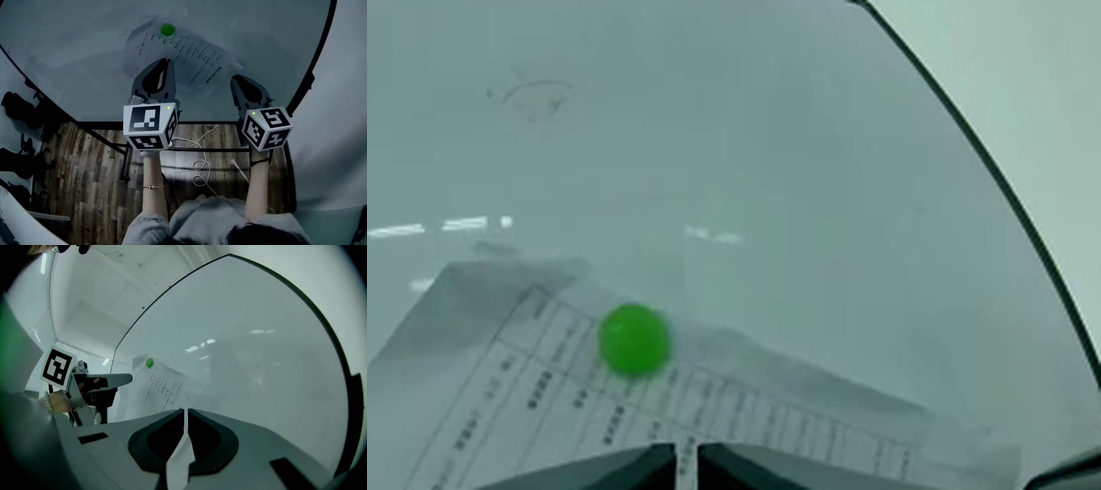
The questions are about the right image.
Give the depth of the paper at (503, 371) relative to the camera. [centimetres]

14.6 centimetres

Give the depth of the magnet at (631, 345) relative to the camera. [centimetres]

16.2 centimetres

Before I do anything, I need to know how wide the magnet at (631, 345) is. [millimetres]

30 millimetres

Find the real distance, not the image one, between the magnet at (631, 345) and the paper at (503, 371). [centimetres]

5.3 centimetres

